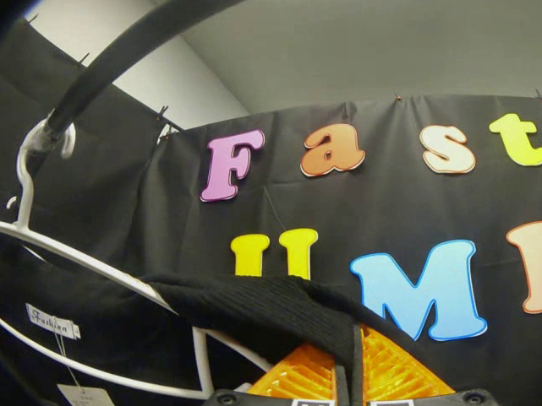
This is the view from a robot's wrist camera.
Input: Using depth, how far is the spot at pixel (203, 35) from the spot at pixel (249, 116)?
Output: Around 1.73 meters.
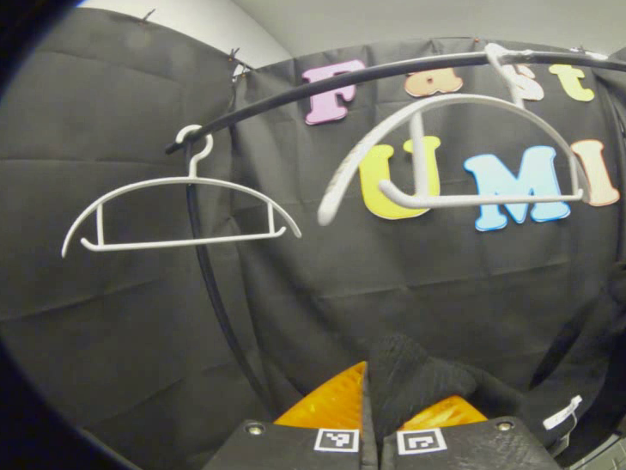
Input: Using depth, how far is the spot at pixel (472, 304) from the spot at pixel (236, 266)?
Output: Around 0.90 meters.
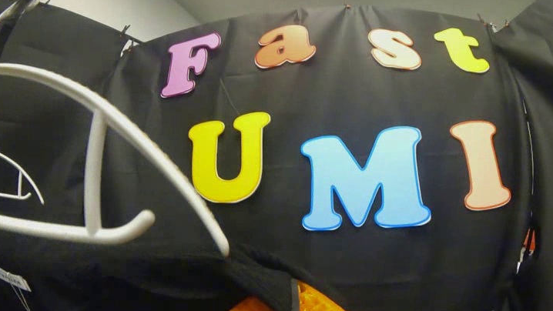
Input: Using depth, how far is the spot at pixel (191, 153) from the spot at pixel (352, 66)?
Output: Around 0.63 meters.
